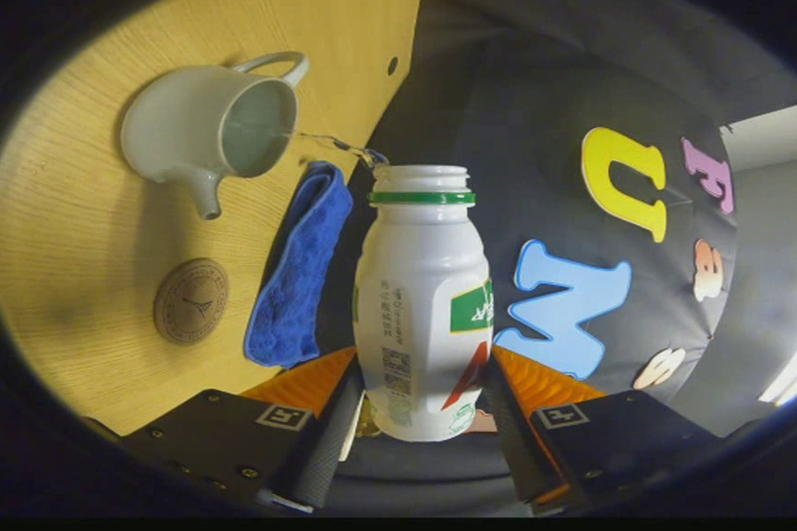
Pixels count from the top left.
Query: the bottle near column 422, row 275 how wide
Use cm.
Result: Around 5.1 centimeters, I'd say.
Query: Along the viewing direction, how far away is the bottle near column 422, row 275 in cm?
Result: About 9.7 centimeters.
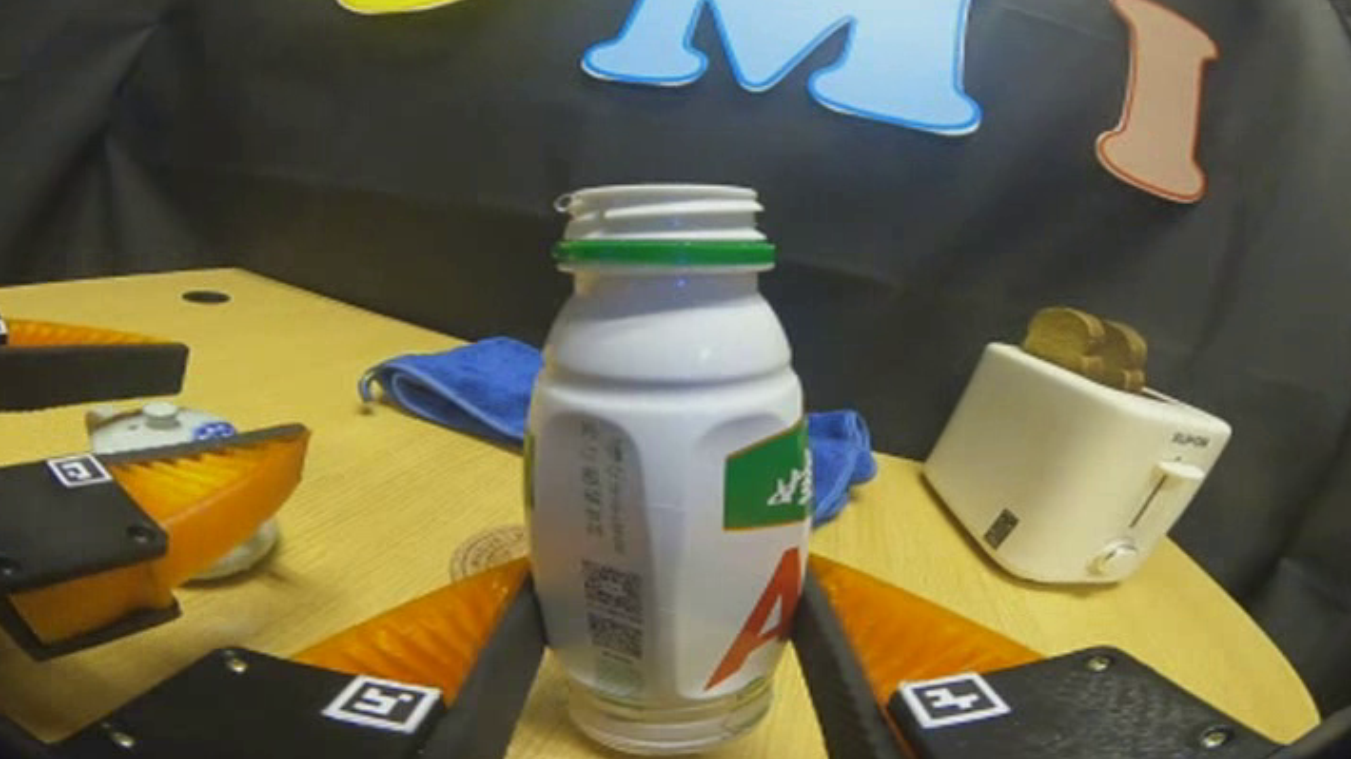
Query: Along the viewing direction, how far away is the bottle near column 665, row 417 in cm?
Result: About 9.7 centimeters.
